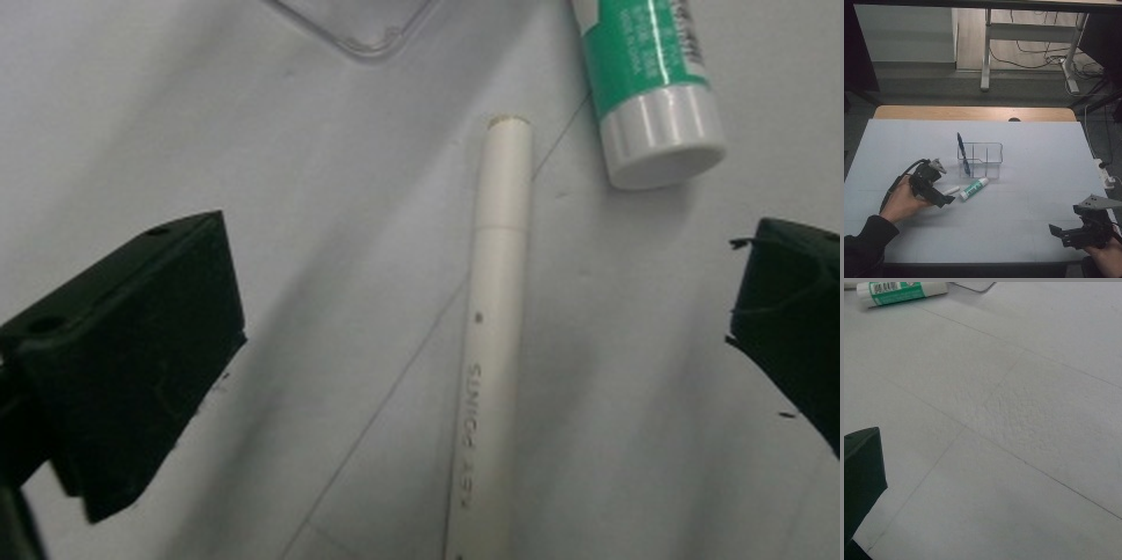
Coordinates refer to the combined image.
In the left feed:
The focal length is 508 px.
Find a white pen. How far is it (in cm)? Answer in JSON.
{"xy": [488, 350], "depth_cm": 10.6}
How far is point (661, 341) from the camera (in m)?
0.118
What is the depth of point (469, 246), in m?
0.121
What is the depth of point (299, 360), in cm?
11.3
